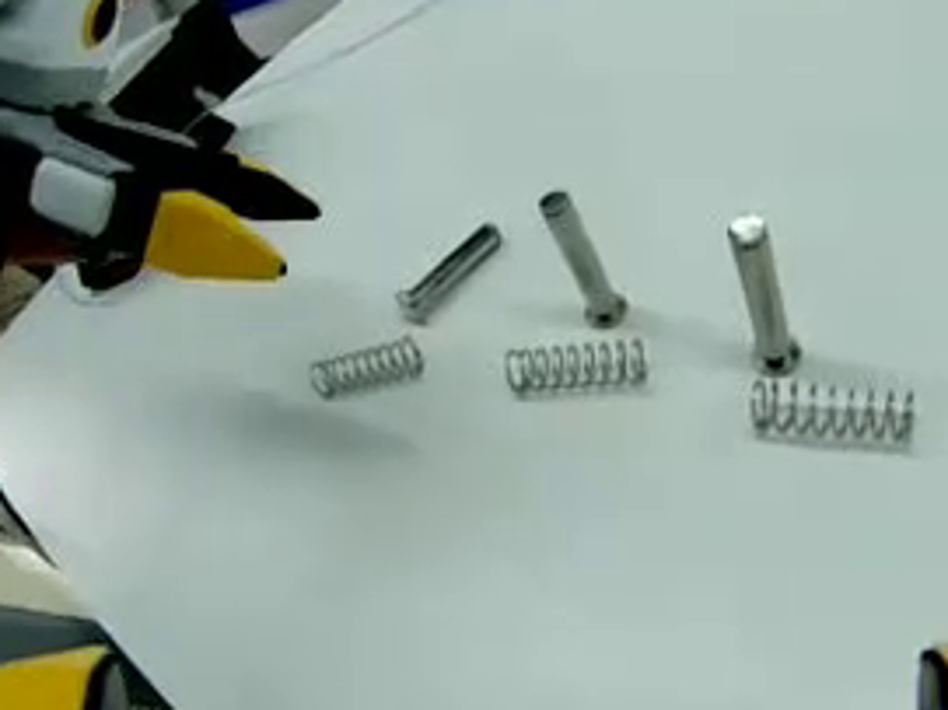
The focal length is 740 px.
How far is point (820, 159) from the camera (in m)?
0.30
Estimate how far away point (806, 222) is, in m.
0.28
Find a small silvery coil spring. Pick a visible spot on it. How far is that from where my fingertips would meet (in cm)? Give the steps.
Where the fingertips would meet: pixel (546, 653), depth ≈ 12.5 cm
Small silvery coil spring: pixel (617, 361), depth ≈ 26.0 cm
Ahead = object depth − fingertip depth = 26.0 − 12.5 = 13.5 cm
Right of the fingertips ≈ 2.9 cm
Down from the fingertips ≈ -4.6 cm
Total distance = √(ahead² + right² + down²) = √(13.5² + 2.9² + (-4.6)²) = 14.6 cm
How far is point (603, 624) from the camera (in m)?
0.20
